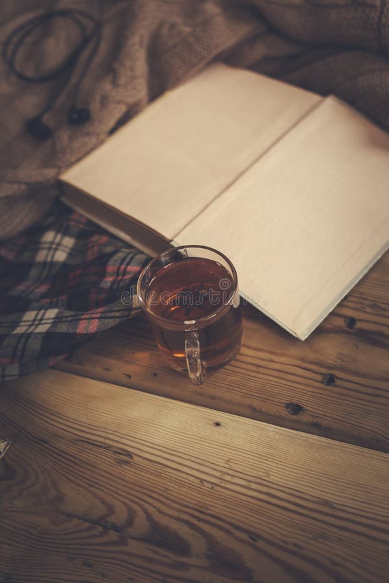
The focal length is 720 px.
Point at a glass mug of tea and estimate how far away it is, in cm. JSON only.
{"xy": [192, 308], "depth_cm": 55.0}
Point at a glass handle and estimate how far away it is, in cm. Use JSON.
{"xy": [194, 358], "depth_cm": 51.1}
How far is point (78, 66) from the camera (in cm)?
71.2
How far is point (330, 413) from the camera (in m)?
0.534
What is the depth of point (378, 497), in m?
0.497
